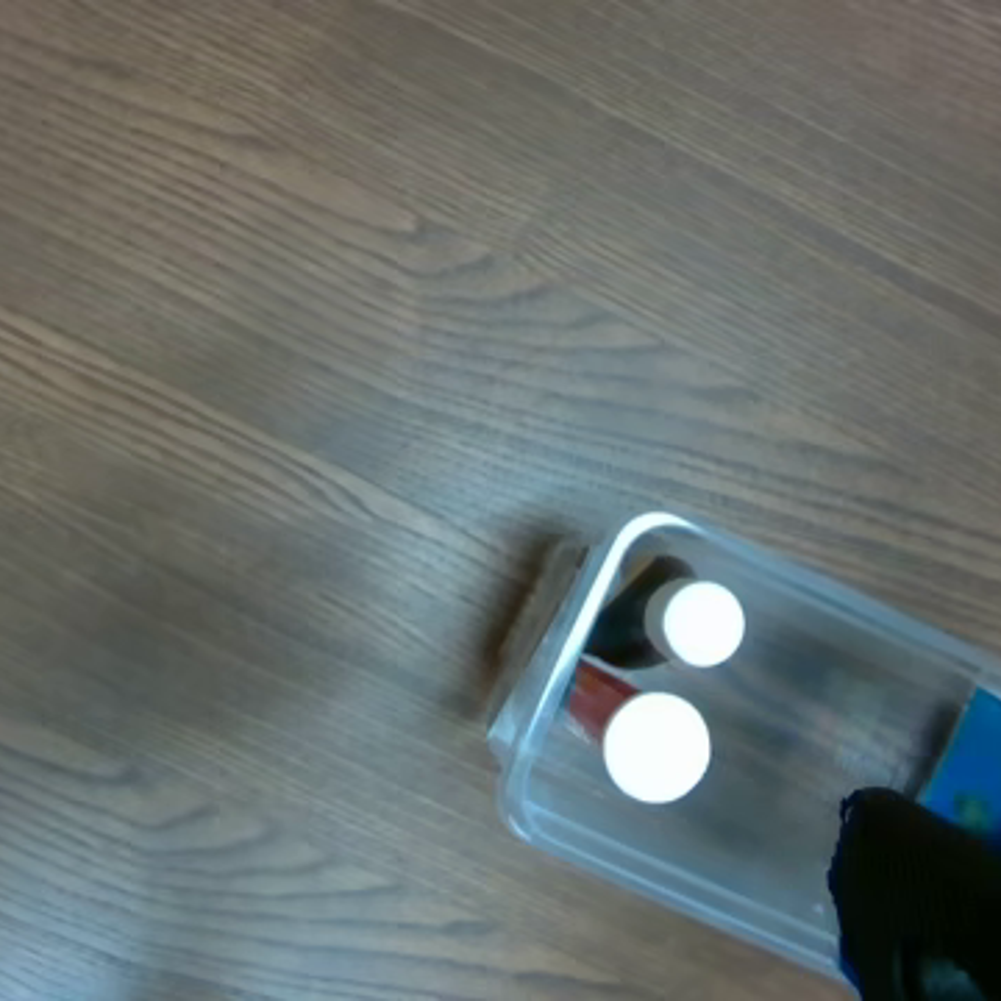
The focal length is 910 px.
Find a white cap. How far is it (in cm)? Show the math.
Position in the image: (654, 738)
Edges: (657, 693), (657, 802)
Apparent span = 802 - 693 = 109 px
Real span ~ 3.4 cm
Distance = focal length * real span / apparent span = 910 * 3.4 / 109 = 28.4 cm
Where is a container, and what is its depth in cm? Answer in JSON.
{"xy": [832, 699], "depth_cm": 43.9}
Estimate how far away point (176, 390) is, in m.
0.406
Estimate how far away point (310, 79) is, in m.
0.416
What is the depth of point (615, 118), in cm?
43.3
